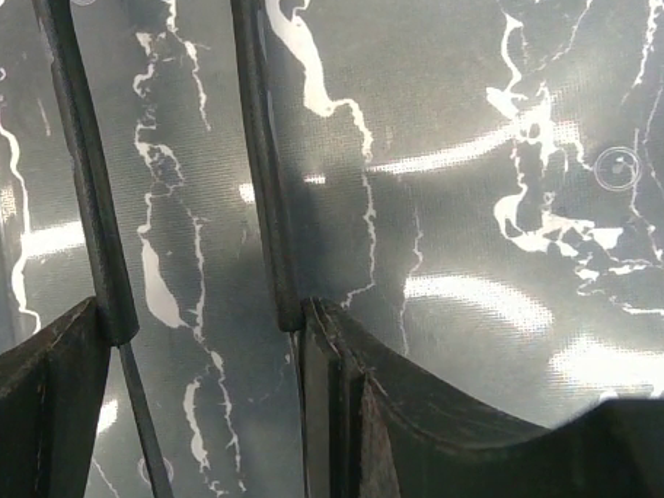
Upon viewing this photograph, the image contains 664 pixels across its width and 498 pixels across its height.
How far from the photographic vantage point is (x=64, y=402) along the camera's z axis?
0.102m

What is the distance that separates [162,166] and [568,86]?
108mm

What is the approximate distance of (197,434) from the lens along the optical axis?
182mm

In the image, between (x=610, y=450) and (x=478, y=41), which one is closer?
(x=610, y=450)

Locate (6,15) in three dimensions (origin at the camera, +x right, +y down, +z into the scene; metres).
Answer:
(-0.095, -0.069, 0.172)

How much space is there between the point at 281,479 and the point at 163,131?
0.105m

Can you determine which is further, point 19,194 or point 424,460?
point 19,194

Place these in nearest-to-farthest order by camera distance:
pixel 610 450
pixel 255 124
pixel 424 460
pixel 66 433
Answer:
pixel 610 450 → pixel 424 460 → pixel 66 433 → pixel 255 124

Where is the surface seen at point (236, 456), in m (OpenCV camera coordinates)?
(-0.028, 0.060, 0.182)

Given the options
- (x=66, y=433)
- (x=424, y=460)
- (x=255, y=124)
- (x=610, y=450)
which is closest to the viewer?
(x=610, y=450)

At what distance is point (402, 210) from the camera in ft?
0.567

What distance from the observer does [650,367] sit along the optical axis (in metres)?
0.174

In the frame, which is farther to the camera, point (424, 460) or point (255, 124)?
point (255, 124)

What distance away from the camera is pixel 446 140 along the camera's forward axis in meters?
0.170

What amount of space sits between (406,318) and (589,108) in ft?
0.230

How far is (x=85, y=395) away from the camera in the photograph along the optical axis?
117 mm

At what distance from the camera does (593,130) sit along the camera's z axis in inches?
6.64

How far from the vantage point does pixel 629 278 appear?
0.564 feet

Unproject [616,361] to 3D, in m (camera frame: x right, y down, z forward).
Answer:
(0.072, 0.029, 0.174)

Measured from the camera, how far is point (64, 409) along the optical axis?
10.2 cm

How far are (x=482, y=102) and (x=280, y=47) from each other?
5.5cm

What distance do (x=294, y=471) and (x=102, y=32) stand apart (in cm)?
13.7

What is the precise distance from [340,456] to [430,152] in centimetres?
9.4
